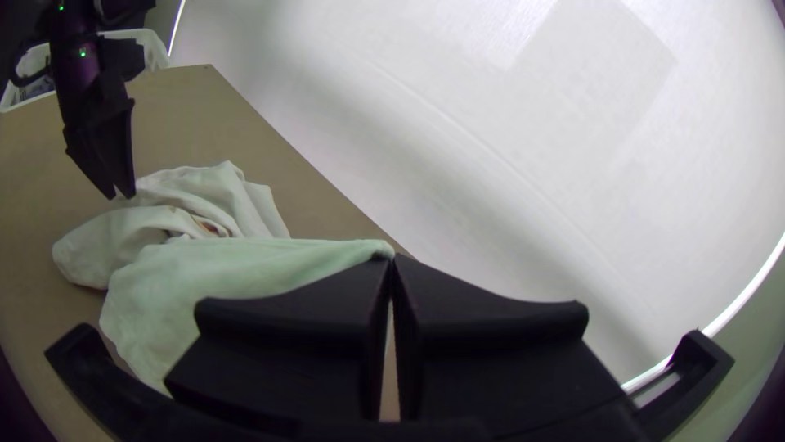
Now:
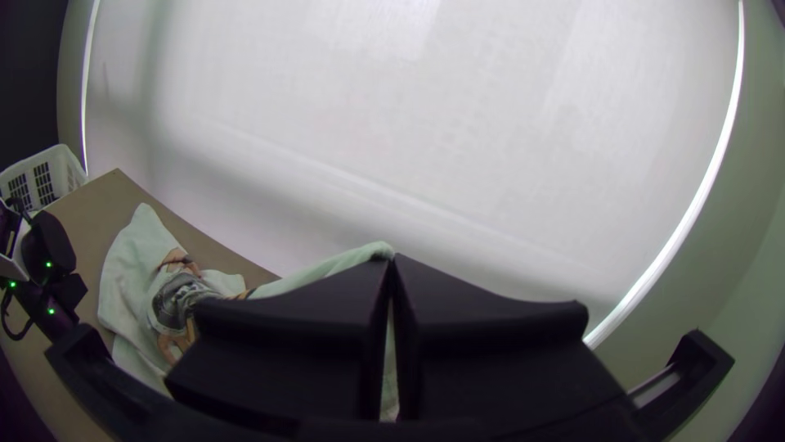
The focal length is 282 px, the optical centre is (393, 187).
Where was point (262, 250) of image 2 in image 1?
[360, 194]
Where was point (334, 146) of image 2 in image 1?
[493, 105]
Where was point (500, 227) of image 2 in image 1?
[612, 243]
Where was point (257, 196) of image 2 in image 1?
[381, 133]
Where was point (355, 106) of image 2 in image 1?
[528, 74]
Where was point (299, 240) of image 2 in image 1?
[411, 194]
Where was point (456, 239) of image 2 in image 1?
[572, 242]
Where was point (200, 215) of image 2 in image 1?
[297, 137]
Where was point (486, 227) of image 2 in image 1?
[602, 238]
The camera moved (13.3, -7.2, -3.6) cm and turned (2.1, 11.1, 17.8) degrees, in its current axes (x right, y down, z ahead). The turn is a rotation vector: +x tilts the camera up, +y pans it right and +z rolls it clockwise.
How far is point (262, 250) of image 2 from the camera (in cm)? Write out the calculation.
Same point in image 1: (360, 194)
Lens distortion: too large to triangulate
Depth ~ 57.5 cm
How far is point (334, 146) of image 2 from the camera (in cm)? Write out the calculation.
Same point in image 1: (493, 105)
Lens distortion: too large to triangulate
Depth ~ 46.9 cm
